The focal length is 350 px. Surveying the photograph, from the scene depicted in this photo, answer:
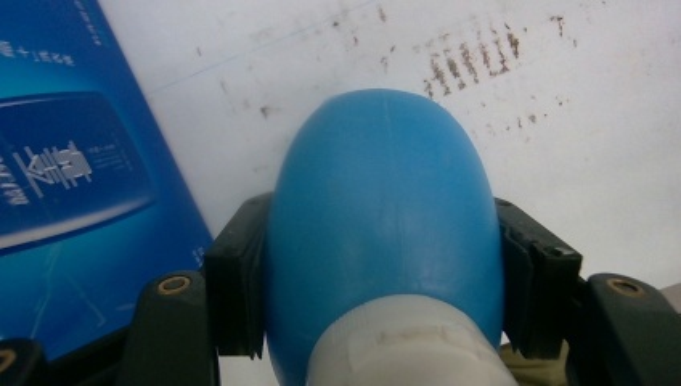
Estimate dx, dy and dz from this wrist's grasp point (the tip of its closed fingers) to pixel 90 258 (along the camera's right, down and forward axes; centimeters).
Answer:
(-11.6, 2.0, 3.4)

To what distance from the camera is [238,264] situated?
0.236 feet

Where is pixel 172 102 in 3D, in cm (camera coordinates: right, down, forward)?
(-11.7, -6.4, 24.2)

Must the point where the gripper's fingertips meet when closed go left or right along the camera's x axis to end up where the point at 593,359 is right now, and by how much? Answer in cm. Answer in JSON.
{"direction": "right", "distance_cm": 3.8}

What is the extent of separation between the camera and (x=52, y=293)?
0.412 ft

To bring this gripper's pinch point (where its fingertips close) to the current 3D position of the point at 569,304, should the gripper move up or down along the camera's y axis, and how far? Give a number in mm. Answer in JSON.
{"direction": "down", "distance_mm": 17}

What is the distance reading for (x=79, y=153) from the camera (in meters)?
0.161

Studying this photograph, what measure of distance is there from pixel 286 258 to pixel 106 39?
0.221m

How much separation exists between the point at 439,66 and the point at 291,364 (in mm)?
226

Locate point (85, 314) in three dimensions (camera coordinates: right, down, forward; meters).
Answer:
(-0.101, 0.048, 0.137)

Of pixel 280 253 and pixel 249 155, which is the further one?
pixel 249 155

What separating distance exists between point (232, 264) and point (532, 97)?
10.17 inches

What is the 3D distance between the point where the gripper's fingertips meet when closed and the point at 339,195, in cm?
3.6

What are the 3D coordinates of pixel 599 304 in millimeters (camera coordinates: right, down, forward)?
(48, 21, 64)

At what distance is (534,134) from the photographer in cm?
26.1

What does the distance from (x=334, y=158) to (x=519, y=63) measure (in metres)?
0.225

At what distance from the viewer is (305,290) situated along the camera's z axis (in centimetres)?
7.6

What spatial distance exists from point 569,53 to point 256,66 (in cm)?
22.2

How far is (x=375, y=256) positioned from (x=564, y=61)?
0.257 metres

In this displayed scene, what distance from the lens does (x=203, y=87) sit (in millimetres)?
241

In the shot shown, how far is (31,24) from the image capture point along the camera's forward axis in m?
0.160

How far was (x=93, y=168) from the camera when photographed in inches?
6.58

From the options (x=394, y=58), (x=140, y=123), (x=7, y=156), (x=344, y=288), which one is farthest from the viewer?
(x=394, y=58)

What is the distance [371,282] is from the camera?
72mm

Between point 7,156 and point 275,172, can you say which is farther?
point 275,172

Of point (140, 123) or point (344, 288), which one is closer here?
point (344, 288)

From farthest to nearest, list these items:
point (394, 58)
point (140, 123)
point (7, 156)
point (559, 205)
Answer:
point (559, 205) → point (394, 58) → point (140, 123) → point (7, 156)
